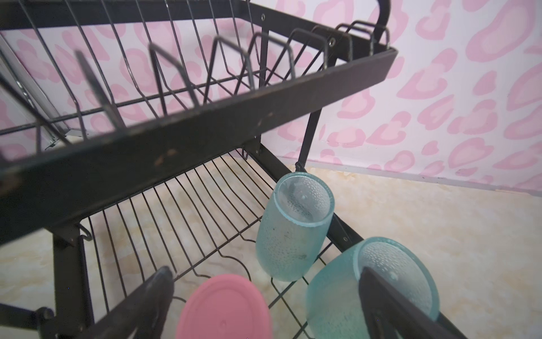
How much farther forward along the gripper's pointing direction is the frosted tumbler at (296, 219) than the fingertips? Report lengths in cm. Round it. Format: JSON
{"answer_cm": 7}
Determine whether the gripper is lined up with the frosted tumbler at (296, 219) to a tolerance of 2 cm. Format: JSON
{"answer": false}
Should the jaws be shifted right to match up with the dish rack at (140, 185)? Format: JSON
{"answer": false}
